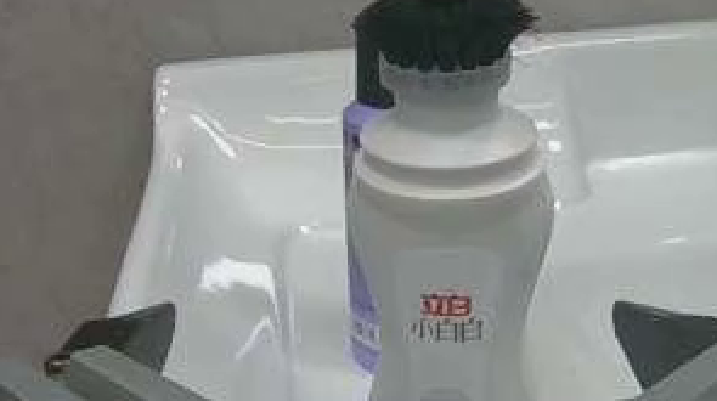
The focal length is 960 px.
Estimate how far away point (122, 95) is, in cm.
51.0
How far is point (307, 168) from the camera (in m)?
0.473
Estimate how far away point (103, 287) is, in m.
0.541
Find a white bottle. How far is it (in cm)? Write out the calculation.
Location: (445, 268)
Endpoints: (348, 195), (552, 195)
Span in the image = 552 - 348 = 204 px
Actual span: about 4.1 cm
Distance from the camera = focal length * actual span / span in the image = 960 * 4.1 / 204 = 19.3 cm
